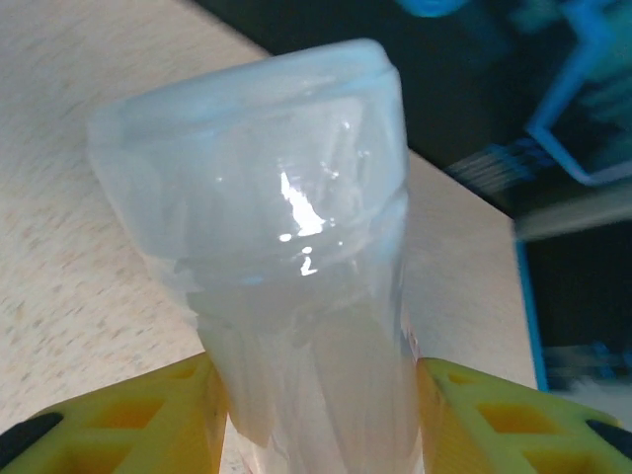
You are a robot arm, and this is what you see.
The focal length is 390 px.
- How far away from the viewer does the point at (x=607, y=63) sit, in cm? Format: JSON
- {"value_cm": 44.2}
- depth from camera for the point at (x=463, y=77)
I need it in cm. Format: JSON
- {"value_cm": 46.6}
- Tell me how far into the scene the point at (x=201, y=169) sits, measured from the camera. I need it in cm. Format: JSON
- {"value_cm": 7.6}
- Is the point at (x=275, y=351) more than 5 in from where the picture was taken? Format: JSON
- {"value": false}
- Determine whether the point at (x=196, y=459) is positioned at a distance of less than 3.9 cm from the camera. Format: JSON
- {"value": false}
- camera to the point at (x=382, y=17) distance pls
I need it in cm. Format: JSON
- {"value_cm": 39.6}
